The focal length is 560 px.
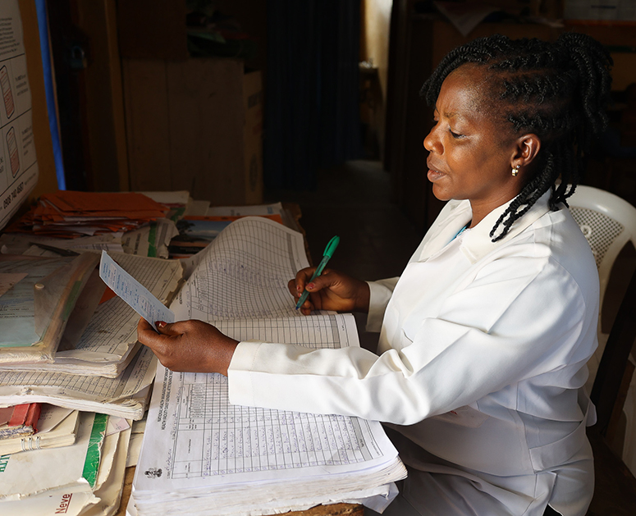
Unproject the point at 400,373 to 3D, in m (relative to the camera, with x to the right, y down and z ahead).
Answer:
(0.11, 0.16, 0.76)

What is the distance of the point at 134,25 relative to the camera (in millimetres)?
2578

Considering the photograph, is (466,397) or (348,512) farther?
(466,397)

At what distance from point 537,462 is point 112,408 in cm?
68

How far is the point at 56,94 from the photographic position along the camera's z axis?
86.4 inches

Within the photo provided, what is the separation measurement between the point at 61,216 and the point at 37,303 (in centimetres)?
57

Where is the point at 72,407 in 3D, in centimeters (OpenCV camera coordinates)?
(-32, 20, 73)

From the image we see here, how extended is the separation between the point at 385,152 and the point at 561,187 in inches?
209

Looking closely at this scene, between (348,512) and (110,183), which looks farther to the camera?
(110,183)

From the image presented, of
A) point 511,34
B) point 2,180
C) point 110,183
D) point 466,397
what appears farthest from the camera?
point 511,34

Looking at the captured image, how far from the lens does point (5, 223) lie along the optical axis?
1.24 metres

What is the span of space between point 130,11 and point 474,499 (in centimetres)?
249

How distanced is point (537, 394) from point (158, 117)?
2421 millimetres

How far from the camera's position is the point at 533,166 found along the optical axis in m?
0.90

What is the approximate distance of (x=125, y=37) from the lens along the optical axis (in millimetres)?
2604

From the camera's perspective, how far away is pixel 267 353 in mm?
793

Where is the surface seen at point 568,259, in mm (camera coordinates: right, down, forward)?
(369, 2, 821)

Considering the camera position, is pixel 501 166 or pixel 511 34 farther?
pixel 511 34

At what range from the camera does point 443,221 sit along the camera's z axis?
1236mm

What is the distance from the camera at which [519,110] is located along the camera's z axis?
834 millimetres

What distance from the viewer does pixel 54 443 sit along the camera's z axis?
2.29 feet

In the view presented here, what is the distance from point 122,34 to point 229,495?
2512 mm

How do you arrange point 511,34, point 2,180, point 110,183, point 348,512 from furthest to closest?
point 511,34
point 110,183
point 2,180
point 348,512
